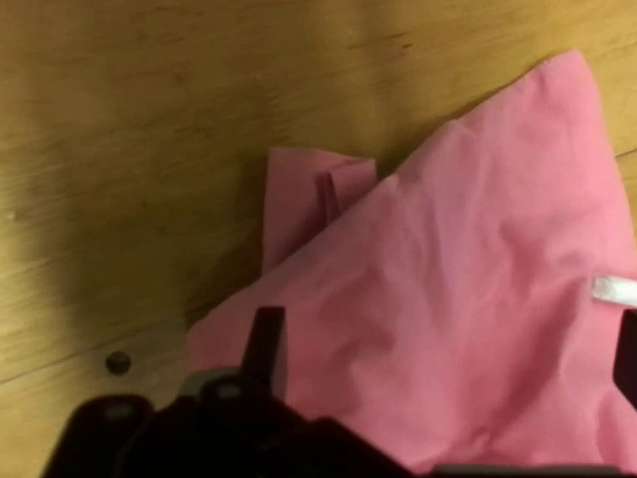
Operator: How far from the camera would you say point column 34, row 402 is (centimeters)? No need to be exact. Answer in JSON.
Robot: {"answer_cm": 22}
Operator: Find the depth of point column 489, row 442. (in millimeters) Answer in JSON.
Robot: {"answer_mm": 237}
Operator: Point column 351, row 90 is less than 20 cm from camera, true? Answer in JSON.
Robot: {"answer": false}
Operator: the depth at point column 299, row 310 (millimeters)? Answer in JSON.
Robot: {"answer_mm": 211}
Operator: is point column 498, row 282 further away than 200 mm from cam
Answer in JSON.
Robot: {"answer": true}
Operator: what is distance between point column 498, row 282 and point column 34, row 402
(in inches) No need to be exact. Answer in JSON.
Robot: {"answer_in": 7}
